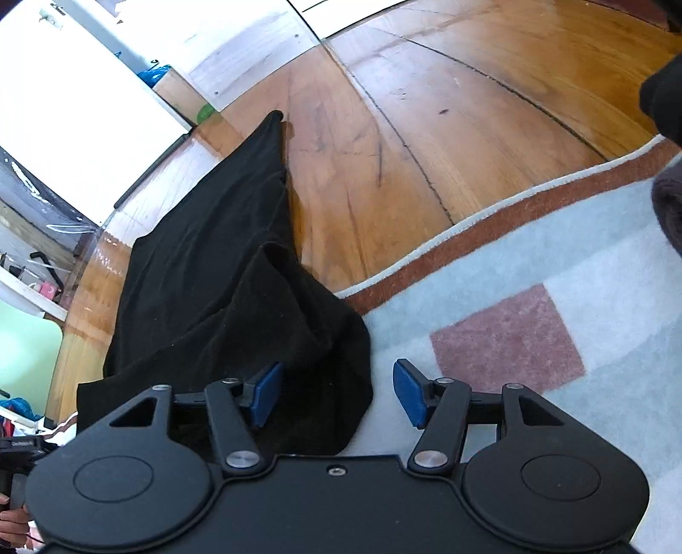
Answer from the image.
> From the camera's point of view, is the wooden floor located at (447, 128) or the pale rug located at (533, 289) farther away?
The wooden floor.
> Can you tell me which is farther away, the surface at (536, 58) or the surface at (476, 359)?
The surface at (536, 58).
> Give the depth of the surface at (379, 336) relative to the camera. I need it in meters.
0.170 m.
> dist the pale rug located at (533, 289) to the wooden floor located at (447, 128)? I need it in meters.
0.174 m.
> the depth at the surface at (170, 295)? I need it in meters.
0.334 m.
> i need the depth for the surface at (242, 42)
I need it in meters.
0.722 m.
